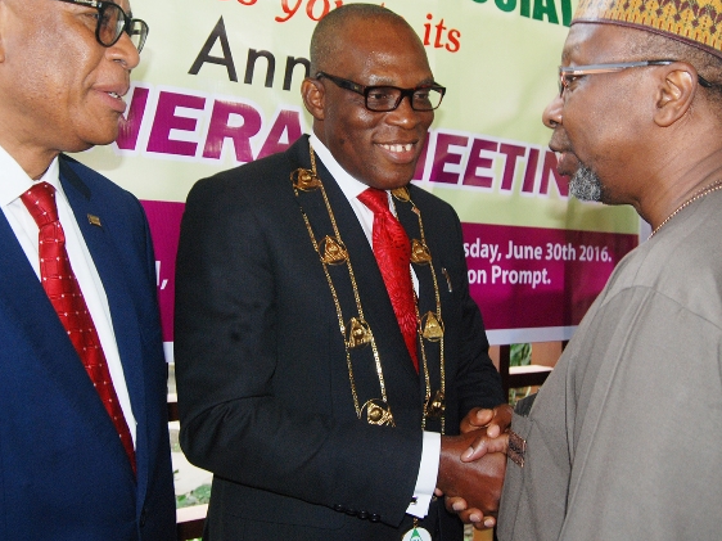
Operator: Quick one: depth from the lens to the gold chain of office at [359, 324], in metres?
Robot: Depth: 1.220 m.
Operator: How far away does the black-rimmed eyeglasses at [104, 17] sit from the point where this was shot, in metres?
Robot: The camera is 1.090 m from the black-rimmed eyeglasses at [104, 17].
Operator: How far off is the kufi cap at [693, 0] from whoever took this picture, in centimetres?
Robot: Roughly 99.6 cm.
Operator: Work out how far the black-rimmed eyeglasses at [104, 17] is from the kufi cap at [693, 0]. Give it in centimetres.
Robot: That's roughly 62.6 cm.
